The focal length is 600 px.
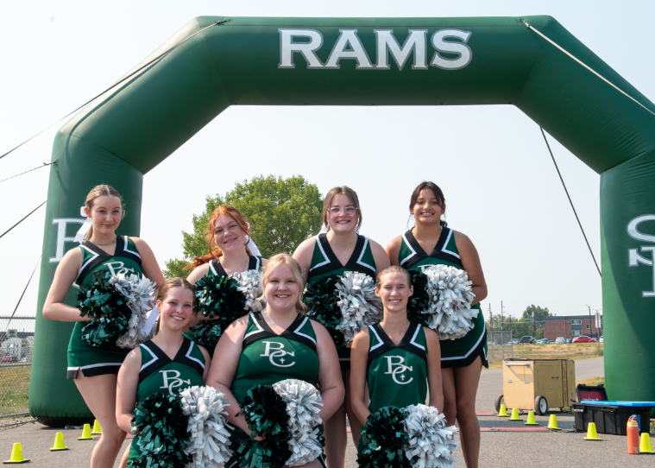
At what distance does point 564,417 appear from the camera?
367 inches

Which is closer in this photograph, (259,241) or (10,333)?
(10,333)

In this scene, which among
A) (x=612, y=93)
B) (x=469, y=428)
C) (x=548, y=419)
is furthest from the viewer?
(x=548, y=419)

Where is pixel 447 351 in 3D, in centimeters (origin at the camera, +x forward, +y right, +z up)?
(390, 79, -77)

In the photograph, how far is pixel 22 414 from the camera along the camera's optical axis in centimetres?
882

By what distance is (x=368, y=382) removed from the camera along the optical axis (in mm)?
3337

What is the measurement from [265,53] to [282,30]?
0.34m

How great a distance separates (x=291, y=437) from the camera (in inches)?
112

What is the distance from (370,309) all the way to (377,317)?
0.09m

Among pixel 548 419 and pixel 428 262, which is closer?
pixel 428 262

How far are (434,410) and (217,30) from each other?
5.49 m

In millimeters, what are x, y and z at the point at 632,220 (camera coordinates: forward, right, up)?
(7091, 3637, 159)

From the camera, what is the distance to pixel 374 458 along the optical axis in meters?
2.91

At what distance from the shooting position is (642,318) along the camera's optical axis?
6.94 meters

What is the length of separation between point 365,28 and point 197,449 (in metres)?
5.54

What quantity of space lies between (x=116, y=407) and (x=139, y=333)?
0.41 metres

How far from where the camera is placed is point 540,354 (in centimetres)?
3389

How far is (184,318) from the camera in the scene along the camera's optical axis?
3.22 meters

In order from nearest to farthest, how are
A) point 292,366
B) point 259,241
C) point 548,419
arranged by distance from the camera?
point 292,366 < point 548,419 < point 259,241

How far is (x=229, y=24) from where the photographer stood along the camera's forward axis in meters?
7.01

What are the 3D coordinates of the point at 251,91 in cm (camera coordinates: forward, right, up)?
(720, -92, 173)

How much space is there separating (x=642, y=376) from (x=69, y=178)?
7.12 meters

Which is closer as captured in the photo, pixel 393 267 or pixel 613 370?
pixel 393 267
